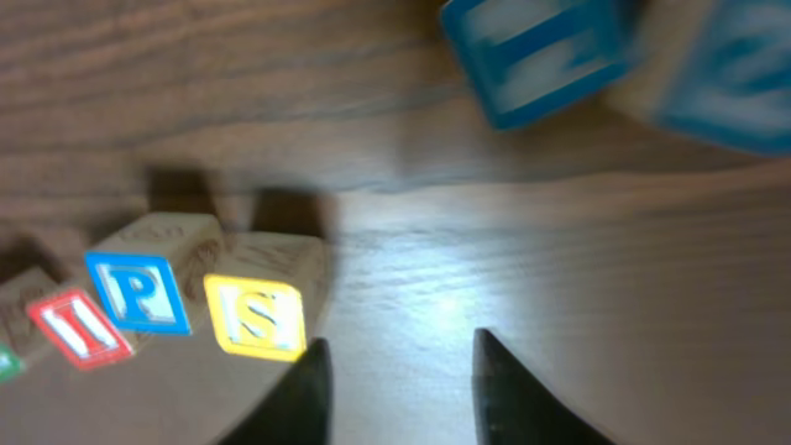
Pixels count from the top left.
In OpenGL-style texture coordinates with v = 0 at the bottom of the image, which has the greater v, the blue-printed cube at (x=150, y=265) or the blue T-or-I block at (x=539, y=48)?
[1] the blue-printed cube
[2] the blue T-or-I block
[2]
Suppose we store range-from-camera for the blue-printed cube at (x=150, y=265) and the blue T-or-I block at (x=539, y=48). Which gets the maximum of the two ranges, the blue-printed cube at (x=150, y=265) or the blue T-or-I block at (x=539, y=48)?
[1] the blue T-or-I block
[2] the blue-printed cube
[2]
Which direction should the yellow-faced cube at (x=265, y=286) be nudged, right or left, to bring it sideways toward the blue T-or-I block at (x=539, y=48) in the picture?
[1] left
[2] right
[2]
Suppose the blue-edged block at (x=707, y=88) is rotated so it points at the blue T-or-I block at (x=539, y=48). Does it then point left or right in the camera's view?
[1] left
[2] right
[1]
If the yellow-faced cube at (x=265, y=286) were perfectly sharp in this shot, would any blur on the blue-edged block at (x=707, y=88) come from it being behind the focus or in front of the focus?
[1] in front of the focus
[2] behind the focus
[1]
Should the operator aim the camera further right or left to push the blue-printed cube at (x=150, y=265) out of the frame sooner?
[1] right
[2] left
[1]
